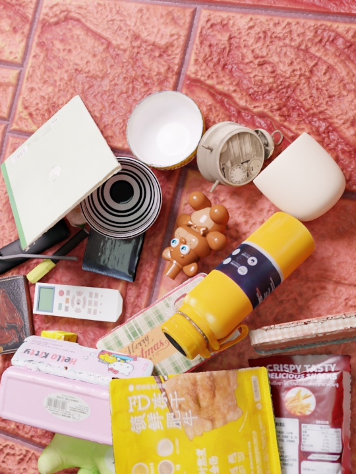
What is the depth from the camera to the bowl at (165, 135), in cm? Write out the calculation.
Edges: (165, 91), (165, 169)
True span across the line of sight ~ 11.9 cm
Span in pixels = 169 - 91 = 78 px
Focal length ~ 600 px
Distance = focal length * true span / span in pixels = 600 * 11.9 / 78 = 91.5 cm
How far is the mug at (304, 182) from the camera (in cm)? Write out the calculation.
Edges: (275, 206), (330, 154)
True span across the line of sight ~ 10.4 cm
Span in pixels = sqrt((330 - 275)**2 + (206 - 154)**2) = 76 px
Distance = focal length * true span / span in pixels = 600 * 10.4 / 76 = 82.1 cm
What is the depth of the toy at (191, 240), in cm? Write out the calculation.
Edges: (210, 200), (169, 278)
True span across the line of sight ~ 12.8 cm
Span in pixels = sqrt((210 - 169)**2 + (278 - 200)**2) = 88 px
Distance = focal length * true span / span in pixels = 600 * 12.8 / 88 = 87.3 cm
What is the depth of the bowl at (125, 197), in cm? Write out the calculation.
Edges: (150, 168), (99, 232)
True span across the line of sight ~ 12.2 cm
Span in pixels = sqrt((150 - 99)**2 + (232 - 168)**2) = 82 px
Distance = focal length * true span / span in pixels = 600 * 12.2 / 82 = 89.3 cm
